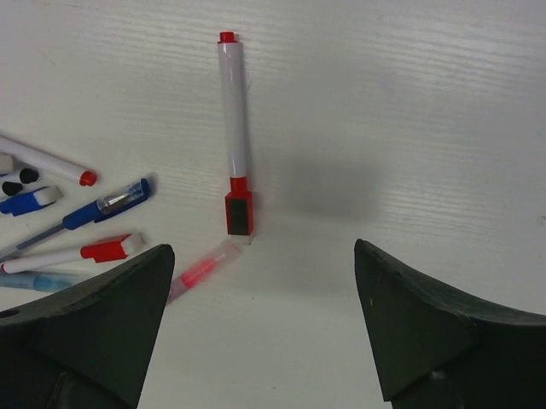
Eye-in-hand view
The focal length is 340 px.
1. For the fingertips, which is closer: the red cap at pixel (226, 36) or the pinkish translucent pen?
The pinkish translucent pen, it's closer.
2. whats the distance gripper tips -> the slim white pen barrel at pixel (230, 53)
Looks like 9.8 centimeters.
